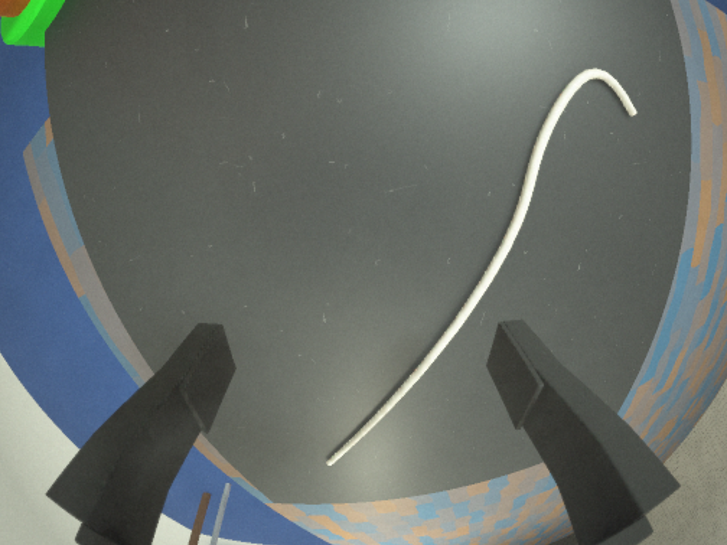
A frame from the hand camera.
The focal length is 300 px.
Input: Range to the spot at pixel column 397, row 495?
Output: 270 millimeters
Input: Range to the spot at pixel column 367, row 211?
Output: 134 millimeters
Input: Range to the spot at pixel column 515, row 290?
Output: 154 millimeters
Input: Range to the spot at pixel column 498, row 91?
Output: 109 millimeters
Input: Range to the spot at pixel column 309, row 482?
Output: 251 millimeters
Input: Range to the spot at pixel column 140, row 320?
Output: 161 millimeters
